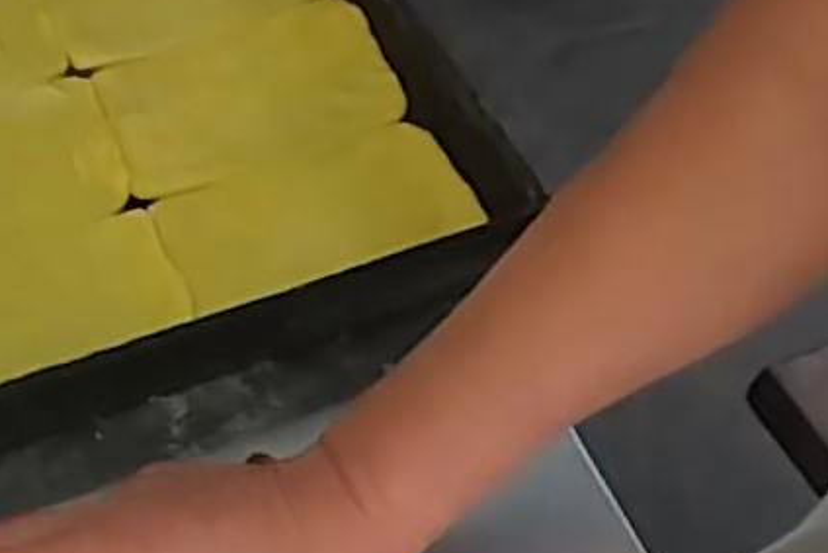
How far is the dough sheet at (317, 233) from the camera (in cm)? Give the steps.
Edge pixels: (171, 263), (457, 170)
Physical size ≈ 13.7 cm
Size in pixels = √((457 - 171)² + (263 - 170)²) = 301 px
Focal length ≈ 1180 px
Depth = focal length · physical size / size in pixels = 1180 · 13.7 / 301 = 53.7 cm
